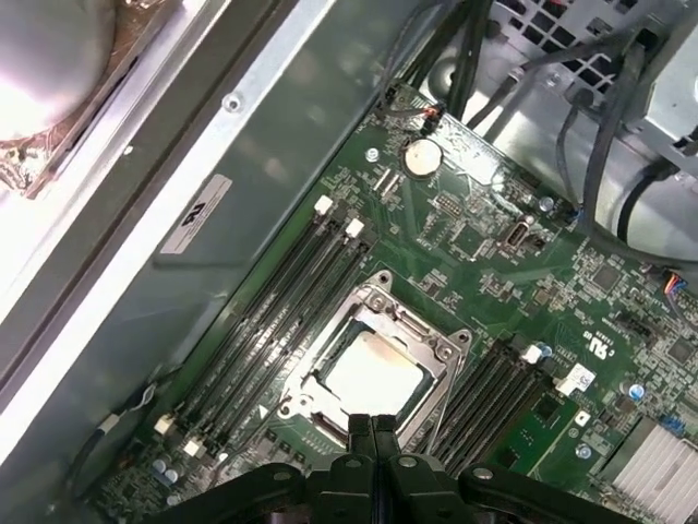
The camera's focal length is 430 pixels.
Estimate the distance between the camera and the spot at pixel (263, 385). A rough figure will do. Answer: 0.24 m
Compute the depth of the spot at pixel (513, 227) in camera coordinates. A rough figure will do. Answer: 0.23 m
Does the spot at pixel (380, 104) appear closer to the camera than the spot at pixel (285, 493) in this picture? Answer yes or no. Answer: no
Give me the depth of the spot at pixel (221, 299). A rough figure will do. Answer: 0.24 m
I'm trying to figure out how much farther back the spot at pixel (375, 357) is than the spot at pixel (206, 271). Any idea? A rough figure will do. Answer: 0.05 m
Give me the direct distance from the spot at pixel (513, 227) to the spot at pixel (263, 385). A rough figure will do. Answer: 0.16 m
